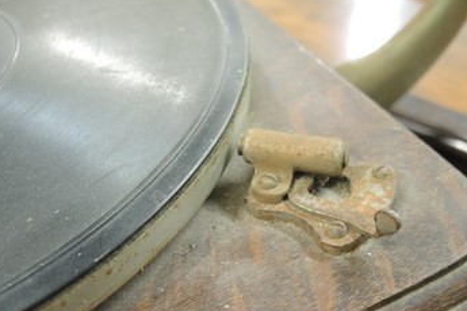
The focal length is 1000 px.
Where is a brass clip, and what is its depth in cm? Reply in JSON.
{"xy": [318, 188], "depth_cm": 33.2}
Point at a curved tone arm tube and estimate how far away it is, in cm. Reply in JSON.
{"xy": [418, 38], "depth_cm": 44.0}
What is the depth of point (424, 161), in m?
0.346
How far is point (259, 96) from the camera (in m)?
0.380
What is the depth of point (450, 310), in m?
0.312
